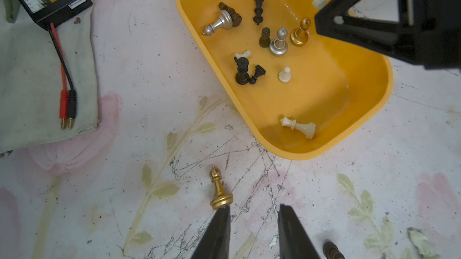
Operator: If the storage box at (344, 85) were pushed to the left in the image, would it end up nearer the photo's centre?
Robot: Yes.
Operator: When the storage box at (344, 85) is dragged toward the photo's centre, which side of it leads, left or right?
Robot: Left.
